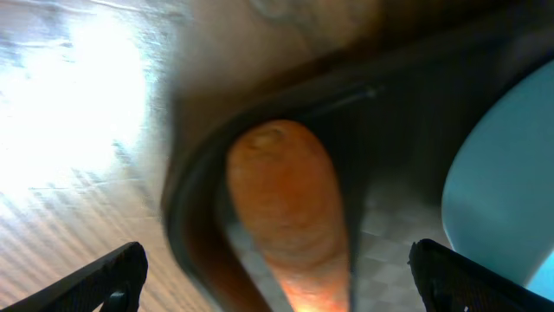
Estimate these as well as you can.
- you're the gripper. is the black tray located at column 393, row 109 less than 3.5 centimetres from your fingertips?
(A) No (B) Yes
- (A) No
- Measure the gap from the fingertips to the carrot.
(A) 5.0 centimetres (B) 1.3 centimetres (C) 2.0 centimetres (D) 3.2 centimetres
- (D) 3.2 centimetres
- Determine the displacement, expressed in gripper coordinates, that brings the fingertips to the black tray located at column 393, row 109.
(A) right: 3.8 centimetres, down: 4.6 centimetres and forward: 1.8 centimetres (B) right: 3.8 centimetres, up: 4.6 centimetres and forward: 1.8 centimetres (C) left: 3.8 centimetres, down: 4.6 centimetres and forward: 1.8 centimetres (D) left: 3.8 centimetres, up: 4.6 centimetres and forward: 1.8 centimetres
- (B) right: 3.8 centimetres, up: 4.6 centimetres and forward: 1.8 centimetres
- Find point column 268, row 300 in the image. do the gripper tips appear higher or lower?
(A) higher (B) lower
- (A) higher
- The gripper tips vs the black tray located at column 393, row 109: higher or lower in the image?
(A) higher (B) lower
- (B) lower
